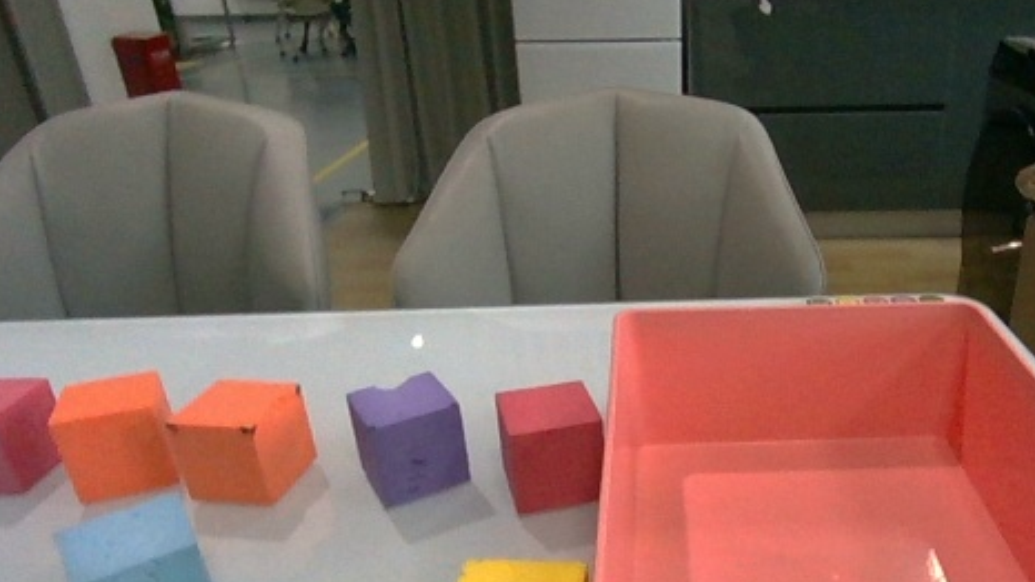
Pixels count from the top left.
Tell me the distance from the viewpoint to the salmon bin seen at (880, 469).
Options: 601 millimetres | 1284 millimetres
601 millimetres
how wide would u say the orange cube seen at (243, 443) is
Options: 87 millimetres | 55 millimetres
87 millimetres
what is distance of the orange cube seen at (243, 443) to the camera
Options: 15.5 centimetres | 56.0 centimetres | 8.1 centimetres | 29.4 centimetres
56.0 centimetres
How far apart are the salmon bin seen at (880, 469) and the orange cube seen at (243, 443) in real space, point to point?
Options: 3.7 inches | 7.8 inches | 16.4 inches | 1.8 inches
16.4 inches
